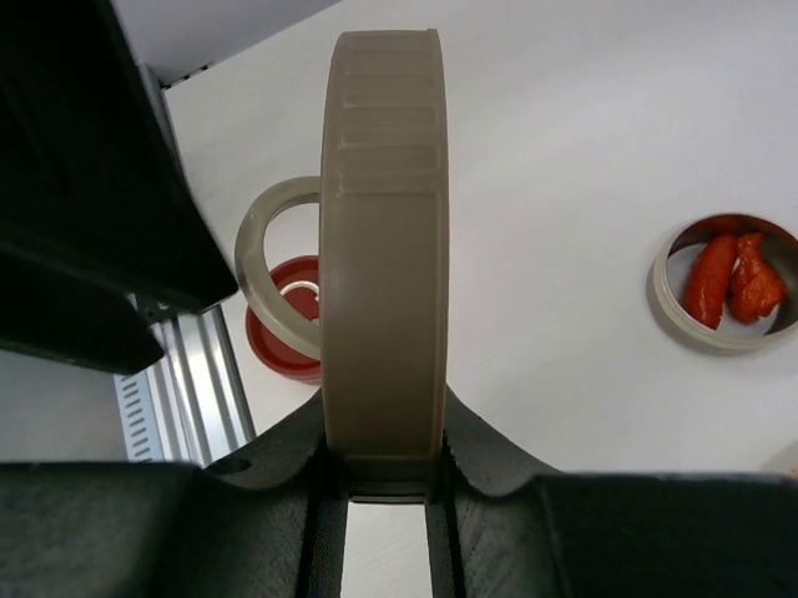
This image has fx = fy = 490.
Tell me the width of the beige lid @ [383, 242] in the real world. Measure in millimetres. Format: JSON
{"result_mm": 19}

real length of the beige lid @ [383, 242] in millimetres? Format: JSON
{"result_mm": 86}

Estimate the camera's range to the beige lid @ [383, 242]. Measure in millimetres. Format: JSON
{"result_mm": 72}

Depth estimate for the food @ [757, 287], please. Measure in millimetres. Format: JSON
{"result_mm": 396}

